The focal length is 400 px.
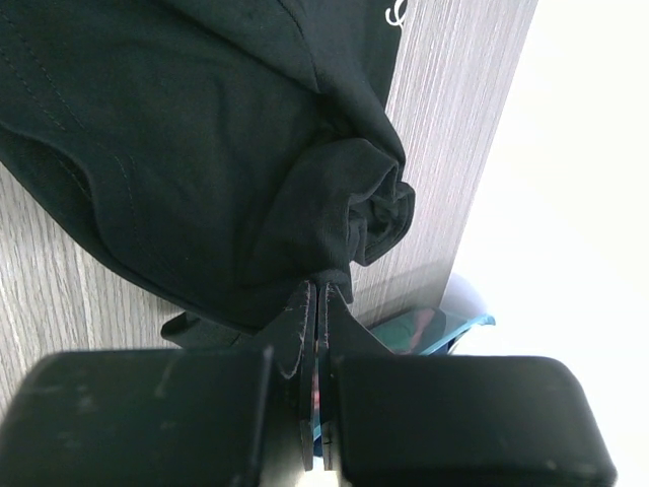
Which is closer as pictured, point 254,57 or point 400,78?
point 254,57

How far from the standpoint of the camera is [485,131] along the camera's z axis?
1.371ft

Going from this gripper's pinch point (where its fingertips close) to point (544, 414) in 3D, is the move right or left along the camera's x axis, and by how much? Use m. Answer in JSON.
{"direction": "right", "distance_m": 0.020}

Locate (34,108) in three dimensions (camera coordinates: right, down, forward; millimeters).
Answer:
(-98, -45, 132)

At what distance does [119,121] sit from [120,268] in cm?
6.1

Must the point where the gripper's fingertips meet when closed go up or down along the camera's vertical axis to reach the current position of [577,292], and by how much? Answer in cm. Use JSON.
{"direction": "down", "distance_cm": 3.4}

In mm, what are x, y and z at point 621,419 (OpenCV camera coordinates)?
(301, 180, 401)

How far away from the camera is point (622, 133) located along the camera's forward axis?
0.360 metres

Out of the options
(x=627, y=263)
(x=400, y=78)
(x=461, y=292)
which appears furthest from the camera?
(x=461, y=292)

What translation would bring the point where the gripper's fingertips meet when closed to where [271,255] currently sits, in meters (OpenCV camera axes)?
(-0.024, -0.012, 0.044)

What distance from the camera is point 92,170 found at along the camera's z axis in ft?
0.483

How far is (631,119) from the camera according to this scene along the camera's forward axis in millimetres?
354

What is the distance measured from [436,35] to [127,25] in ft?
0.760

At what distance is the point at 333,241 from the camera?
180mm

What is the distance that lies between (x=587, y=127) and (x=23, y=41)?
43.4 cm

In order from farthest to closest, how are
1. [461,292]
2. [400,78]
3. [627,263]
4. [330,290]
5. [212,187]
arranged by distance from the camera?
[461,292] > [627,263] > [400,78] > [212,187] > [330,290]

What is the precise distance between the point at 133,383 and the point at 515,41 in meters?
0.454

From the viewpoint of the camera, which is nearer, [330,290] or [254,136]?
[330,290]

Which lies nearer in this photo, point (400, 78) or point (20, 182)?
point (20, 182)

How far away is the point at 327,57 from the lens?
0.554ft

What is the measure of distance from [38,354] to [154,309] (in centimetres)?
5.6

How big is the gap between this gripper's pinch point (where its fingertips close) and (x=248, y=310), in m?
0.053

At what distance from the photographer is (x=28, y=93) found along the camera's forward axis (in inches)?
5.11

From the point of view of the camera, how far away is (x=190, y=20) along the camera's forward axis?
0.145 m

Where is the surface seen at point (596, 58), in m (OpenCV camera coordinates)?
(0.251, -0.171, 0.364)

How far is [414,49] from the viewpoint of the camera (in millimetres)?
283

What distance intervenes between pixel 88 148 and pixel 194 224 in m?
0.054
